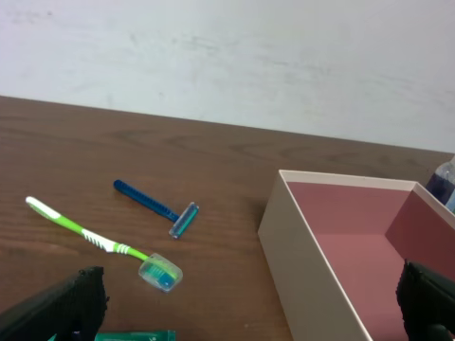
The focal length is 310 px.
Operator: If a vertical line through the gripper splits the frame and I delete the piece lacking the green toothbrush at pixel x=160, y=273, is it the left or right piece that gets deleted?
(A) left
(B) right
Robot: (B)
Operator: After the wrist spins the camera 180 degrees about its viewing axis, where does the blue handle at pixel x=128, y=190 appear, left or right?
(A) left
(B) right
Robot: (B)
